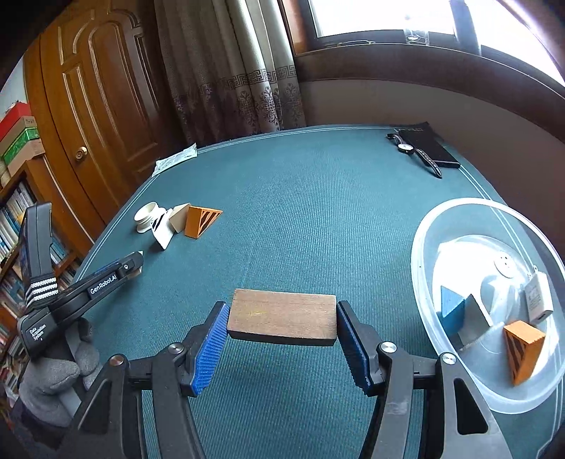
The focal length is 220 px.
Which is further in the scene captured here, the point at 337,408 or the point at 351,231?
the point at 351,231

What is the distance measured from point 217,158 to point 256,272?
1.203 ft

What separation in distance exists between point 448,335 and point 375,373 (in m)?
0.101

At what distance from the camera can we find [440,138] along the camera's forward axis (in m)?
0.358

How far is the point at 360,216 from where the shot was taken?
23.9cm

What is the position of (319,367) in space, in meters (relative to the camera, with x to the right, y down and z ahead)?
(0.025, 0.087, 0.141)

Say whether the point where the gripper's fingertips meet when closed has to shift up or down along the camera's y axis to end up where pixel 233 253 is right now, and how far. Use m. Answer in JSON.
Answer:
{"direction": "up", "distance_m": 0.031}

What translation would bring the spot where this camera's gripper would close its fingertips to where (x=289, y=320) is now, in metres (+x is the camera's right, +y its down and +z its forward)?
(0.001, 0.001, -0.019)

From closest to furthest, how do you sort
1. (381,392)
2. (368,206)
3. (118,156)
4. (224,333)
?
1. (381,392)
2. (224,333)
3. (368,206)
4. (118,156)

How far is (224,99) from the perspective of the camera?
0.704 m

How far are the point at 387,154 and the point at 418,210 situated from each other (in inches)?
6.50

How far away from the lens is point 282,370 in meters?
0.145

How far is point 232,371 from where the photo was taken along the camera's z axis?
0.150 meters

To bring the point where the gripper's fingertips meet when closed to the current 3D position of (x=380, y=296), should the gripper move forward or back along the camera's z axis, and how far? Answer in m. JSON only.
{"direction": "forward", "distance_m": 0.041}

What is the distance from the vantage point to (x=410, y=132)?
37.5 centimetres

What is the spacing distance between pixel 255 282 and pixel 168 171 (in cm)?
47.1

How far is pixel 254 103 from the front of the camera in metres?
0.672

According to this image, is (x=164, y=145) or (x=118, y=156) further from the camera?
(x=164, y=145)

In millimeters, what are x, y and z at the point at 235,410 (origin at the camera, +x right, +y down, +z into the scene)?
(-37, 121, 127)

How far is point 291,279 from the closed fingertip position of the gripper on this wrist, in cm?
7.2

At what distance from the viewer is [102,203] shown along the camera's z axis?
0.820 m

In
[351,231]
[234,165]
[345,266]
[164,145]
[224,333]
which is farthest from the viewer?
[164,145]

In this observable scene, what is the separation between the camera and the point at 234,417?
12.2 cm

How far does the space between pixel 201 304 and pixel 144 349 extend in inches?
3.24

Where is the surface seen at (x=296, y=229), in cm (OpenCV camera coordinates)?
(1.3, -2.1, 24.5)

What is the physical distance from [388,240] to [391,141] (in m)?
0.288

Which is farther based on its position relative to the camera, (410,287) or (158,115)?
(158,115)
